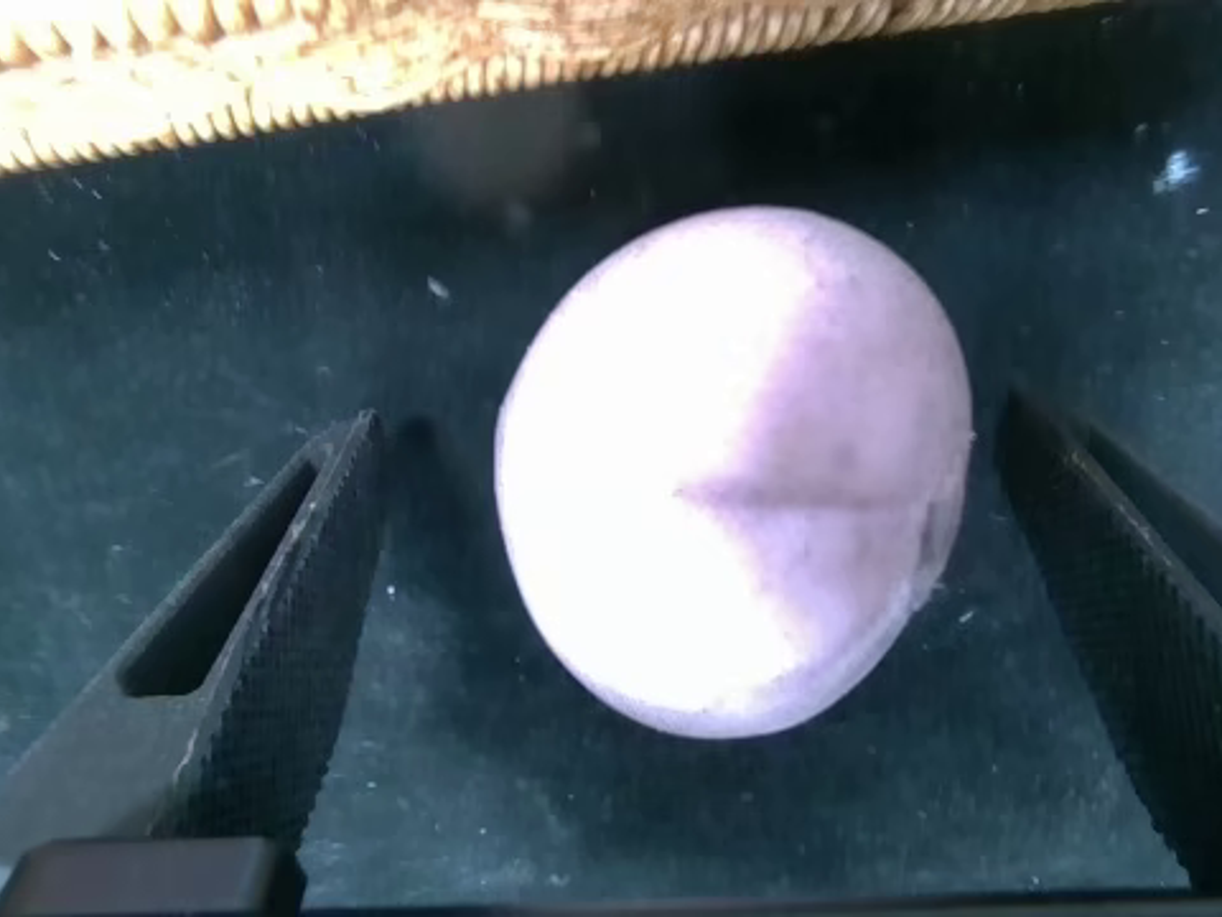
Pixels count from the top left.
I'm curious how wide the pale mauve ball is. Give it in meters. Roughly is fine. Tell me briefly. Around 0.06 meters across.
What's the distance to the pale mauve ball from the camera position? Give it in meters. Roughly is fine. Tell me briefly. Roughly 0.08 meters.
